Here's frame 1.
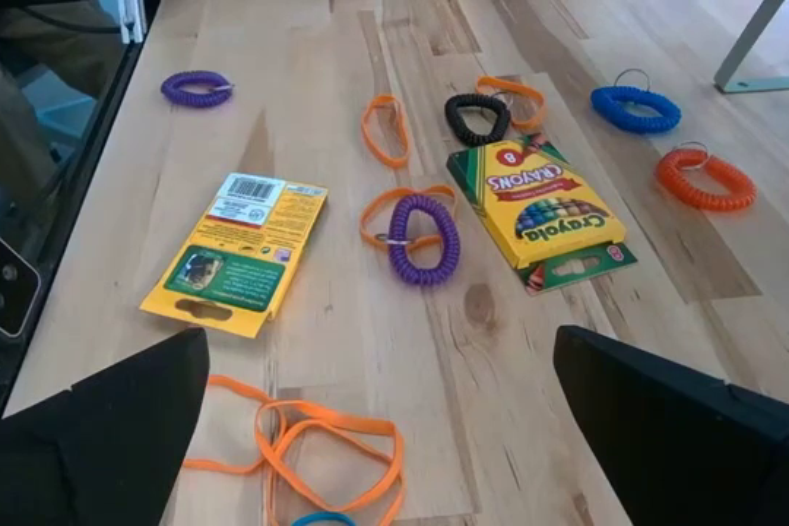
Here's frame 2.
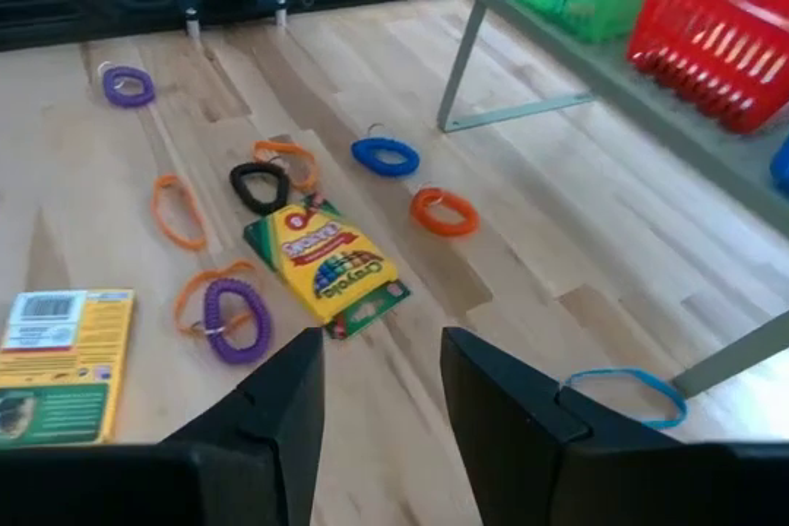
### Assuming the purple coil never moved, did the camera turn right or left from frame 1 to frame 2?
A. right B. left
A. right

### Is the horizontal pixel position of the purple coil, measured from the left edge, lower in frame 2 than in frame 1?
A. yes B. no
A. yes

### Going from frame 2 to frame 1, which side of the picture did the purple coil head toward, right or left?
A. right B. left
A. right

